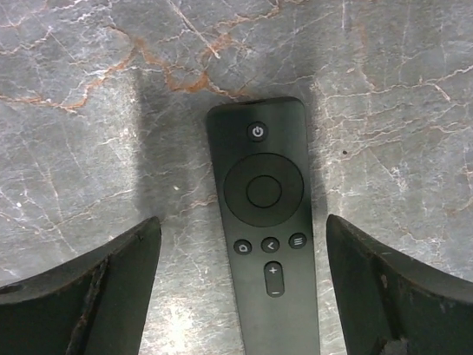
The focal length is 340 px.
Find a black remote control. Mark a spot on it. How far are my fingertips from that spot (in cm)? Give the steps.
Where the fingertips would meet: pixel (242, 227), depth ≈ 14.9 cm
Black remote control: pixel (258, 141), depth ≈ 12.9 cm
Ahead = object depth − fingertip depth = 12.9 − 14.9 = -2.0 cm
Right of the fingertips ≈ 0.6 cm
Down from the fingertips ≈ -3.5 cm
Straight-line distance = √(ahead² + right² + down²) = √((-2.0)² + 0.6² + (-3.5)²) = 4.1 cm
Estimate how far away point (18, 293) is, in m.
0.07
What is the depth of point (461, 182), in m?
0.15
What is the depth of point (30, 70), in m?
0.13
